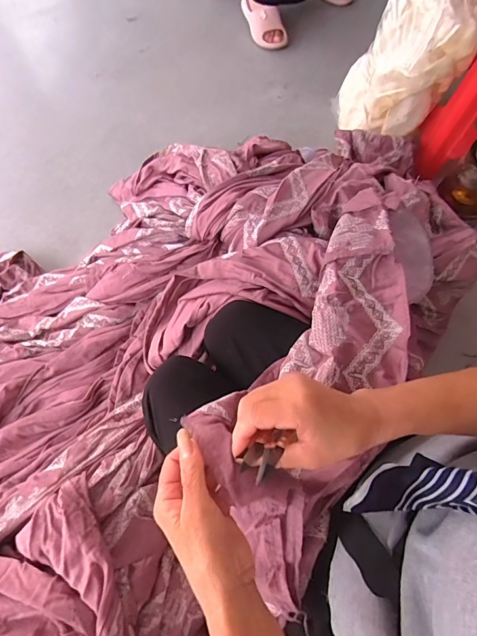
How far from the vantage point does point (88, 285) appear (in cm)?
73.4

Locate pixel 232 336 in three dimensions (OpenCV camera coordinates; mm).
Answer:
(-9, 26, 537)

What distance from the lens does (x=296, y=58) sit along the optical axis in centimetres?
123.6

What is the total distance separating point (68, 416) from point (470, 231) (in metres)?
0.762

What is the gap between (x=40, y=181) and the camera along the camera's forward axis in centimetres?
100.4

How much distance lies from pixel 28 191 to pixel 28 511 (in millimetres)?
809

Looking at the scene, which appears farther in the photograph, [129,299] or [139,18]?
[139,18]

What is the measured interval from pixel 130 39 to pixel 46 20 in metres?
0.351

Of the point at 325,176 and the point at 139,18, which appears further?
the point at 139,18

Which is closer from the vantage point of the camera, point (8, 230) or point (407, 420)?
point (407, 420)

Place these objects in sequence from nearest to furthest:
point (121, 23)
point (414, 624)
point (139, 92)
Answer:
point (414, 624), point (139, 92), point (121, 23)

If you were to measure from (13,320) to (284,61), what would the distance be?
1119 millimetres

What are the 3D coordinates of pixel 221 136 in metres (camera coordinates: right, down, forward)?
(-0.051, -0.534, 1.102)

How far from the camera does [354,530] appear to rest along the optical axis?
0.394 m

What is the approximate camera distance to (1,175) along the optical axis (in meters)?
1.023

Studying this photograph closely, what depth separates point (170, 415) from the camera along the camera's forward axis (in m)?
0.495

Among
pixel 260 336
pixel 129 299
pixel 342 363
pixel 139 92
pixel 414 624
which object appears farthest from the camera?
pixel 139 92

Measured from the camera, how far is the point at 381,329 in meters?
0.514

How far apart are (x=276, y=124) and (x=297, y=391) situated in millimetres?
1018

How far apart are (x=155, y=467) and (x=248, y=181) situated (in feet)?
1.625

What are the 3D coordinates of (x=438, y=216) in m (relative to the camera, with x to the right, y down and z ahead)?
(0.389, -0.198, 0.743)

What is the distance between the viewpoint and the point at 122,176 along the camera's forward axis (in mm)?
1004

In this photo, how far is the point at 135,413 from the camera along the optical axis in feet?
2.084
